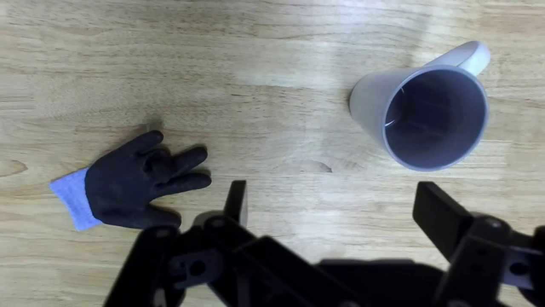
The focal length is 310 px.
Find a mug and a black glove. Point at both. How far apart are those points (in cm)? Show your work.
Mug: at (419, 107), depth: about 33.0 cm
Black glove: at (137, 175), depth: about 36.4 cm
Gap across the image: about 32.2 cm
Depth gap = 36.4 - 33.0 = 3.4 cm
Distance = sqrt(gap across the image^2 + depth gap^2) = sqrt(32.2^2 + 3.4^2) = 32.4 cm
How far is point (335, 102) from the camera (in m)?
0.365
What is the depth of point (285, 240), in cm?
41.6
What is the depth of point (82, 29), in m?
0.336
